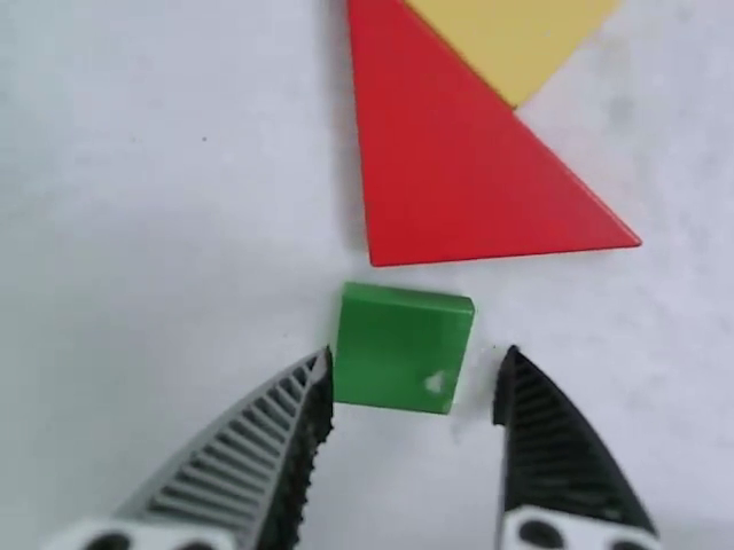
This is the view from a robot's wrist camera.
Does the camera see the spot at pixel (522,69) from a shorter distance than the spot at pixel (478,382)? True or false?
True
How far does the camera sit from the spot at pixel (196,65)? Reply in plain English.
It's roughly 0.115 m from the lens.
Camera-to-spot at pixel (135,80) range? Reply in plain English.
I'd say 0.117 m.
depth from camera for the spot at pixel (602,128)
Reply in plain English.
It's roughly 0.120 m from the lens.
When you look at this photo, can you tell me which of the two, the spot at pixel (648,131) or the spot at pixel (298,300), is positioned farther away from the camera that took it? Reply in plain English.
That would be the spot at pixel (298,300).
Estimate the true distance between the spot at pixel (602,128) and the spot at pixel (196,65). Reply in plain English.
That's roughly 0.092 m.
